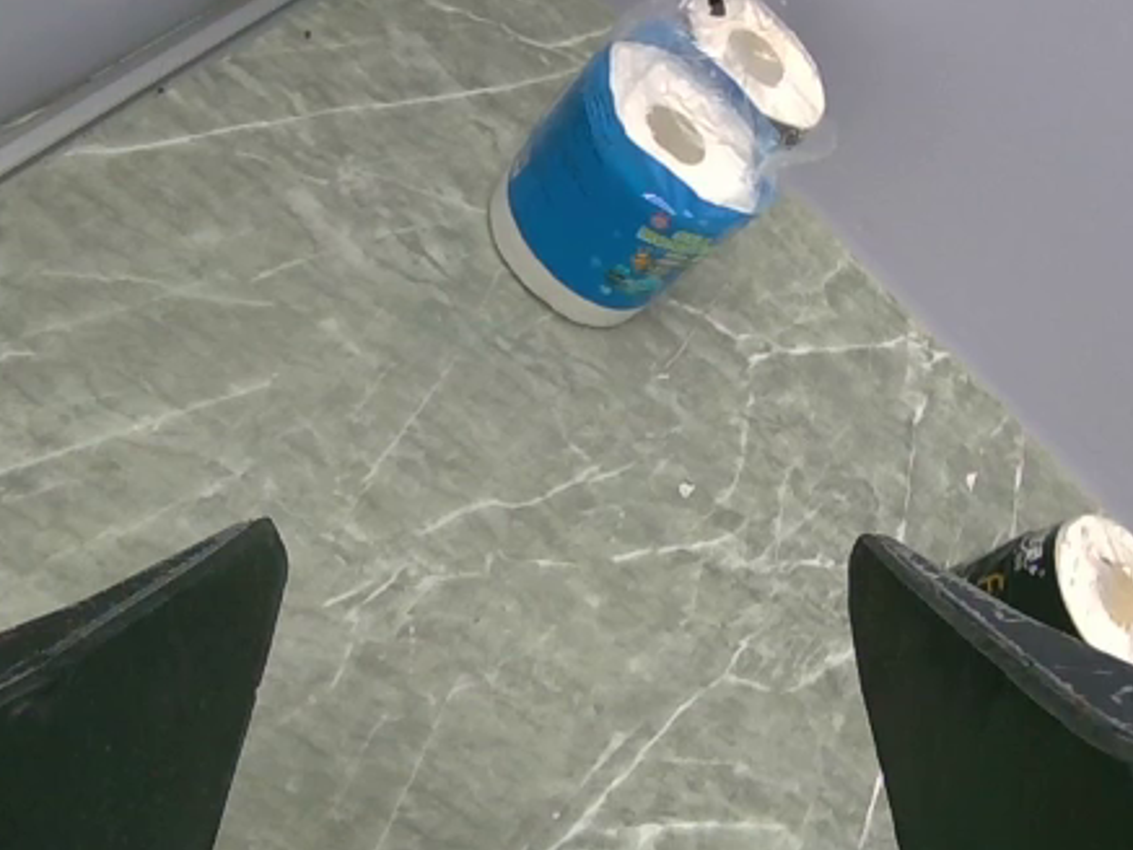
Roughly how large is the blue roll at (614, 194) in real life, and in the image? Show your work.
Real size: about 14.4 cm
Edges: (525, 284), (721, 88)
Size in pixels = sqrt((721 - 525)^2 + (284 - 88)^2) = 277 px
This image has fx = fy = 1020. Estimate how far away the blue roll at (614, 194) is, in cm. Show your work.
Distance from the camera = focal length * real size / size in pixels = 1020 * 14.4 / 277 = 53.0 cm
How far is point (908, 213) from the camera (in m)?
0.697
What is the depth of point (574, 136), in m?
0.484
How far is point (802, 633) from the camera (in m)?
0.556
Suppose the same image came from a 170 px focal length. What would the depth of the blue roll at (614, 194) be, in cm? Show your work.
Distance from the camera = focal length * real size / size in pixels = 170 * 14.4 / 277 = 8.8 cm
